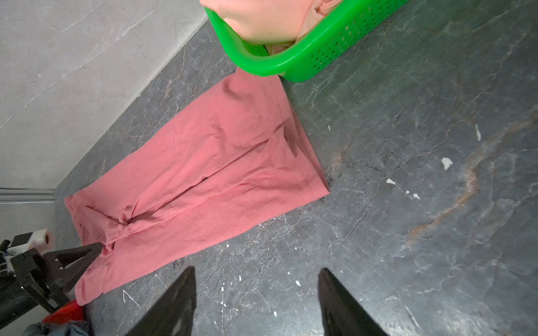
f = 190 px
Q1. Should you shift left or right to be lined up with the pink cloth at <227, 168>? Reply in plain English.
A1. left

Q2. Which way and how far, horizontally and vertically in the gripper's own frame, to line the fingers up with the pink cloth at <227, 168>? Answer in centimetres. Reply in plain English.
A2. The in-plane displacement from the gripper axis to the pink cloth at <227, 168> amounts to 4.3 cm to the left and 4.1 cm down.

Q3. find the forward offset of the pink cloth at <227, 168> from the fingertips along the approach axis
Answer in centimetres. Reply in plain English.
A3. About 19.3 cm, forward only.

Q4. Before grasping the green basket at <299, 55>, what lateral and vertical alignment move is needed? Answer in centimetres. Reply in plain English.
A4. You'd go 3.8 cm to the right and 9.6 cm up.

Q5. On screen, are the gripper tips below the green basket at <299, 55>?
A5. Yes.

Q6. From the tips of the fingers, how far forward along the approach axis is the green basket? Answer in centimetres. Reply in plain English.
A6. Still 11.8 cm.

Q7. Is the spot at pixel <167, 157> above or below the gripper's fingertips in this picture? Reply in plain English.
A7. The spot at pixel <167, 157> appears above the gripper's fingertips in the picture.

